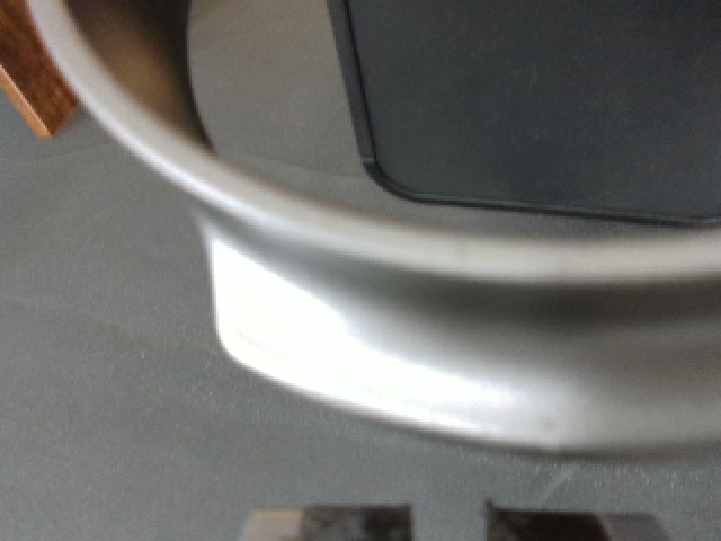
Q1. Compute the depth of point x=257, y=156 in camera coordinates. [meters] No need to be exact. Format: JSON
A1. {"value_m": 0.40}

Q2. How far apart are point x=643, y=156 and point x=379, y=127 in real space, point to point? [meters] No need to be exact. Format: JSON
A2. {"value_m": 0.07}

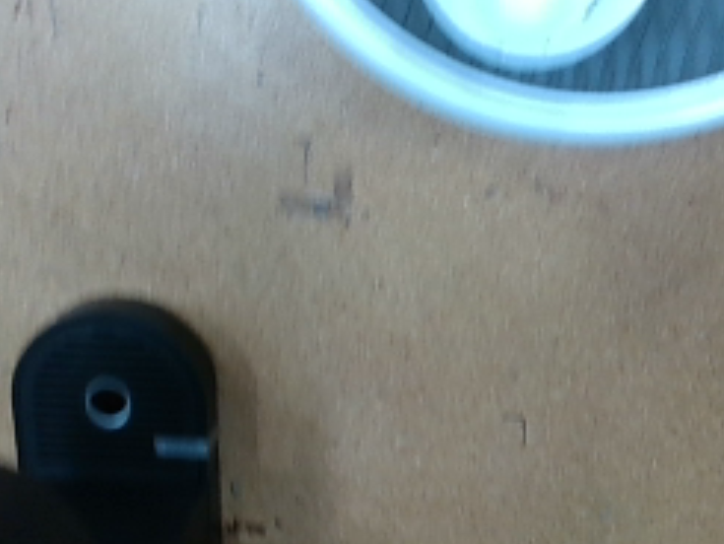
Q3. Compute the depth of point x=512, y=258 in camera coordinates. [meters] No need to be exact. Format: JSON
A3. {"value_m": 0.55}

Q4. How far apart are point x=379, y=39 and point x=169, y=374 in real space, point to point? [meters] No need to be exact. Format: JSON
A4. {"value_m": 0.29}

